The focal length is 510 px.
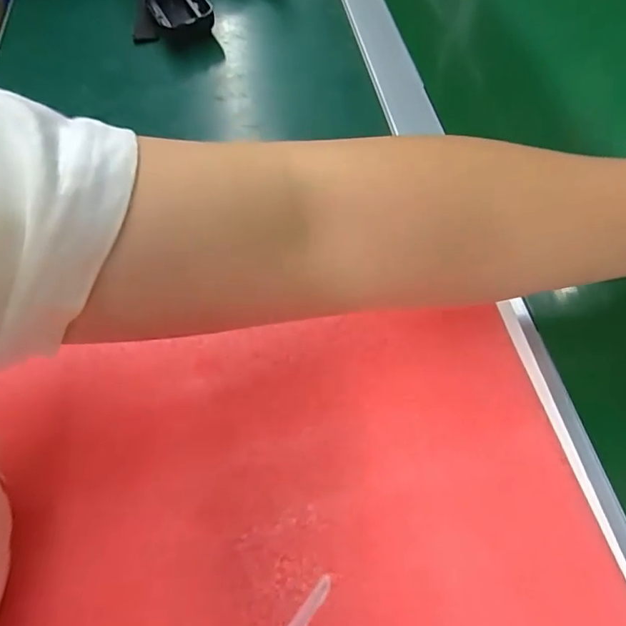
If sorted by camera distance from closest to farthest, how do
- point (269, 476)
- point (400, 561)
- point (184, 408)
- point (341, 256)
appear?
1. point (341, 256)
2. point (400, 561)
3. point (269, 476)
4. point (184, 408)

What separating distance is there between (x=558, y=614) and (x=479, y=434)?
0.253 feet

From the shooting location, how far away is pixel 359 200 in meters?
0.203

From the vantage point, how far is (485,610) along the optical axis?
0.228 metres

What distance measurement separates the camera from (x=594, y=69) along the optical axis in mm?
832

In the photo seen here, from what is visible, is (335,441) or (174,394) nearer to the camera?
(335,441)

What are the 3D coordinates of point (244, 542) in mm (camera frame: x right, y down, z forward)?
(-30, 105, 259)

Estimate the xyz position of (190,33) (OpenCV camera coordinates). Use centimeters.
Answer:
(-12.1, -28.1, 49.4)

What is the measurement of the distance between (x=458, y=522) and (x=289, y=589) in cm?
8.1

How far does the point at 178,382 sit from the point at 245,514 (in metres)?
0.083

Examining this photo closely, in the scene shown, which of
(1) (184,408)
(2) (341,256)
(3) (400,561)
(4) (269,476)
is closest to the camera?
(2) (341,256)

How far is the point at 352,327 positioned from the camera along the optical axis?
301 mm

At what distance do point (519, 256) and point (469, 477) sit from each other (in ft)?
0.356

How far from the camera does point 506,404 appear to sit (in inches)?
10.35

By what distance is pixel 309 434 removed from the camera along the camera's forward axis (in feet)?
0.910

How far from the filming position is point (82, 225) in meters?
0.162

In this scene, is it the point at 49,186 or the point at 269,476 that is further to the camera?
the point at 269,476

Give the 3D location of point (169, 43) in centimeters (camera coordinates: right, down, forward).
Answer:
(-14.3, -27.3, 50.1)

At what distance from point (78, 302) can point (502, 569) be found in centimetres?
20.4

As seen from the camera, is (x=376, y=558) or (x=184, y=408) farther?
(x=184, y=408)

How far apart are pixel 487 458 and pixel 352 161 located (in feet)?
0.514

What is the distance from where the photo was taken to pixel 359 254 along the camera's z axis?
21.2 centimetres

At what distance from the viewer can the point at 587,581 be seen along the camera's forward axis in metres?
0.224
